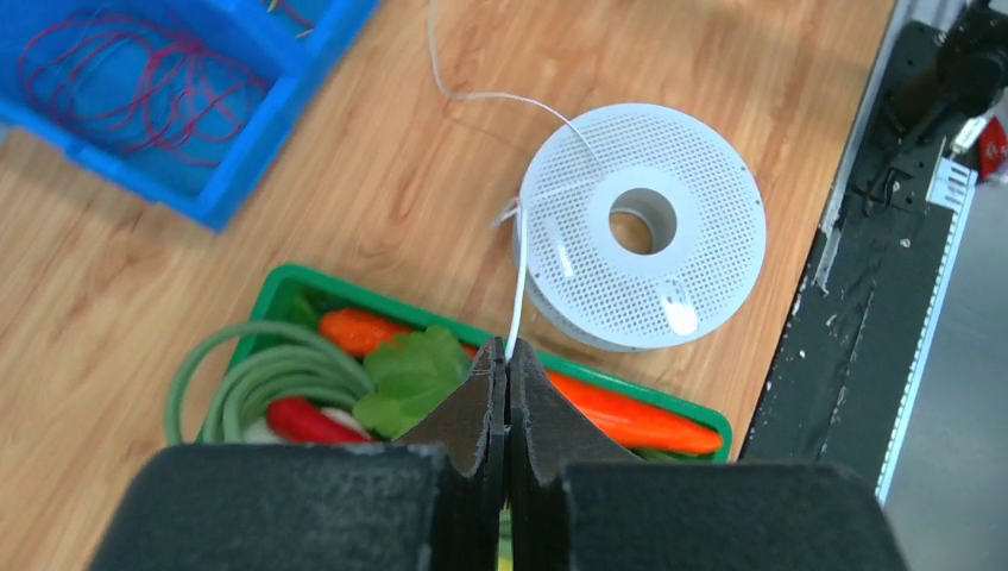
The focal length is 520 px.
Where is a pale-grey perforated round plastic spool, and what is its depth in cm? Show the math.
Pixel: (631, 302)
Endpoints: (636, 104), (651, 347)
Apparent size = √((651 − 636)² + (347 − 104)²) = 243 px
Physical size ≈ 19.8 cm
Depth = focal length × physical size / apparent size = 520 × 19.8 / 243 = 42.4 cm
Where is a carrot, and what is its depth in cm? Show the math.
Pixel: (354, 330)
Endpoints: (354, 357), (369, 314)
Apparent size = √((369 − 354)² + (357 − 314)²) = 46 px
Physical size ≈ 3.4 cm
Depth = focal length × physical size / apparent size = 520 × 3.4 / 46 = 38.4 cm
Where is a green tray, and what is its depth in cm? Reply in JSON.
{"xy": [295, 284], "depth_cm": 39.6}
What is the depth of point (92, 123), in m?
0.451
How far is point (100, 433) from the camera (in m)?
0.416
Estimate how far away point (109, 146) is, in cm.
44.7
